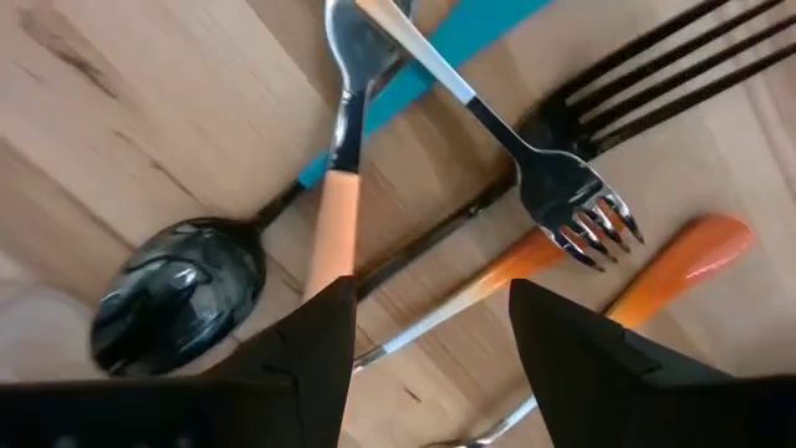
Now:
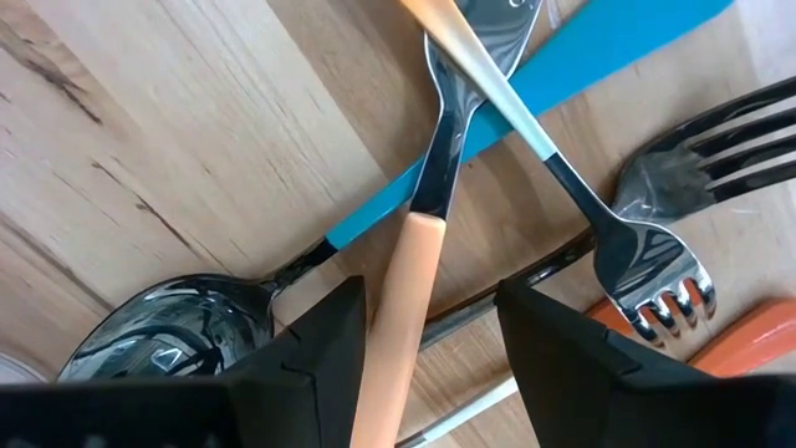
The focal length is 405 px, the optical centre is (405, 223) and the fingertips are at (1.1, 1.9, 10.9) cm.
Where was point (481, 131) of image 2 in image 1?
[410, 84]
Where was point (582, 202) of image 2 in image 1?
[503, 138]
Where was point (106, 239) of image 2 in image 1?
[128, 194]
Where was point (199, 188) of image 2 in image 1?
[197, 148]
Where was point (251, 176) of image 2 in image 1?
[236, 134]
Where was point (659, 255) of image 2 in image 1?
[574, 182]
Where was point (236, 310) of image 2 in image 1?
[231, 243]
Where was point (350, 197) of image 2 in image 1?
[315, 143]
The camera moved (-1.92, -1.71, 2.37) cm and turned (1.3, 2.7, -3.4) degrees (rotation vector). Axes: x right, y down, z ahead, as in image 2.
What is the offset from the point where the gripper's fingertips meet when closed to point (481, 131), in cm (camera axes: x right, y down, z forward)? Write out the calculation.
Same point in image 1: (410, 84)
Lens distortion: small
Without the rotation = (410, 84) rotated by (-1.3, -2.7, 3.4) degrees = (399, 94)
Shift in x = 399 − 481 = -82 px
Pixels from centre = 399 − 405 = -6 px
Depth = (focal length × move right − pixels from centre × move ahead) / shift = (405 × (-1.92) − (-6) × 2.37) / (-82) = (-777.6 − (-14.22)) / (-82) = -763.38 / (-82) = 9.3 cm
Right of the camera = (x − centre x) × depth / focal length = (481 − 405) × 9.3 / 405 = 1.7 cm
Down from the camera = (y − centre y) × depth / focal length = (131 − 223) × 9.3 / 405 = -2.1 cm
Offset = (right, down, depth) − fingertips = (1.7, -2.1, 9.3) − (1.1, 1.9, 10.9) = (0.6, -4.0, -1.6) cm
Would closing now pinch that exact spot? no
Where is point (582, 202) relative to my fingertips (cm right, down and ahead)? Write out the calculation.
Same point in image 1: (503, 138)
Lens distortion: small
Without the rotation = (503, 138) rotated by (-1.3, -2.7, 3.4) degrees = (487, 154)
Shift in x = 487 − 582 = -95 px
Pixels from centre = 487 − 405 = 82 px
Depth = (focal length × move right − pixels from centre × move ahead) / shift = (405 × (-1.92) − 82 × 2.37) / (-95) = (-777.6 − 194.34) / (-95) = -971.94 / (-95) = 10.2 cm
Right of the camera = (x − centre x) × depth / focal length = (582 − 405) × 10.2 / 405 = 4.5 cm
Down from the camera = (y − centre y) × depth / focal length = (202 − 223) × 10.2 / 405 = -0.5 cm
Offset = (right, down, depth) − fingertips = (4.5, -0.5, 10.2) − (1.1, 1.9, 10.9) = (3.4, -2.4, -0.7) cm
Would closing now pinch that exact spot? no
